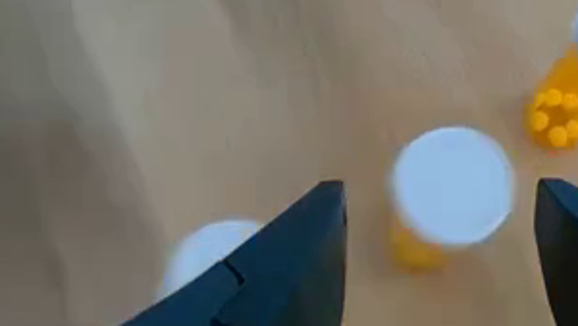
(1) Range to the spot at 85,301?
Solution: 13.3in
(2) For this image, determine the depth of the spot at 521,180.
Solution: 7.6in
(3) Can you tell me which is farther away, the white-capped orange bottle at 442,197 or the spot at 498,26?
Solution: The spot at 498,26
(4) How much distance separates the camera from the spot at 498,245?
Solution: 7.4in
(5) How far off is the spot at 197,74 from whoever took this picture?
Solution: 8.3in
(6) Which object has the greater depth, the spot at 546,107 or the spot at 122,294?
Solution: The spot at 122,294
